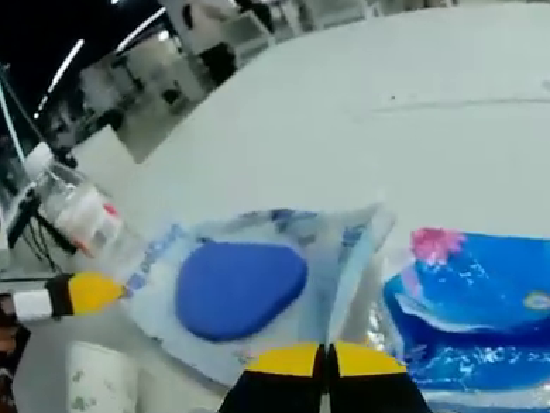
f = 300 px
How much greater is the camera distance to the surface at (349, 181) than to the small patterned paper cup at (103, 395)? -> 109 millimeters
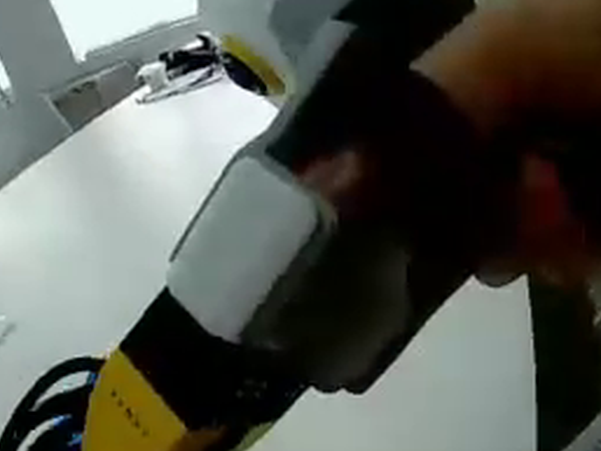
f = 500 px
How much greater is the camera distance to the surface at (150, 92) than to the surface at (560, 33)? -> 1487 millimeters
